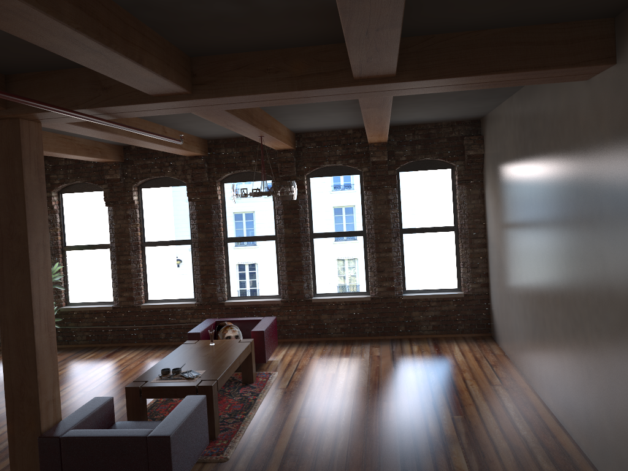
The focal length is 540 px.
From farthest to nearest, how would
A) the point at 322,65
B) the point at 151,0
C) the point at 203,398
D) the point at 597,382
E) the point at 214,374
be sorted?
the point at 214,374
the point at 203,398
the point at 597,382
the point at 322,65
the point at 151,0

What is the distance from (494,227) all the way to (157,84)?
5704 mm

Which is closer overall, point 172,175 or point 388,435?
point 388,435

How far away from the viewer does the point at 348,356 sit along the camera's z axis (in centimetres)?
791

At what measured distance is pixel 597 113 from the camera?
13.0 feet

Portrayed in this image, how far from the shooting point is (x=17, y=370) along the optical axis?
4.33m

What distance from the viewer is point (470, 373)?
683cm

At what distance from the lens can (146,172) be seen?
9.11 m

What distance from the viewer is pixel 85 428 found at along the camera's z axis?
4.54m

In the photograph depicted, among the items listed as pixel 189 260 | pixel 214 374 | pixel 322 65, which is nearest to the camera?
pixel 322 65

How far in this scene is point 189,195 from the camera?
9.03 meters

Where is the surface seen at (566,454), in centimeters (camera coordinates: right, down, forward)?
(216, 209, 465)

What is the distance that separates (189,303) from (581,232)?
21.3 ft

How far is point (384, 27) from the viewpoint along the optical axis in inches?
105

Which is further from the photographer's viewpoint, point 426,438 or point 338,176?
point 338,176

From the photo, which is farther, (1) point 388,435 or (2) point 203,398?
(1) point 388,435

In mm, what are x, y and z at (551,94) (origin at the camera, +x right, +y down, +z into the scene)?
(2178, -1066, 4980)

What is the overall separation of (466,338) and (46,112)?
678 cm

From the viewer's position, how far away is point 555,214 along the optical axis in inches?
199

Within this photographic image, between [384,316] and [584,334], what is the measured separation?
4440 mm

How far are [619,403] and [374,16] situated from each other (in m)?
3.27

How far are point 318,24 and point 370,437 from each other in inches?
151

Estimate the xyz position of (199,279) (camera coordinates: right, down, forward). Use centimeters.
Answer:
(-193, 116, 912)
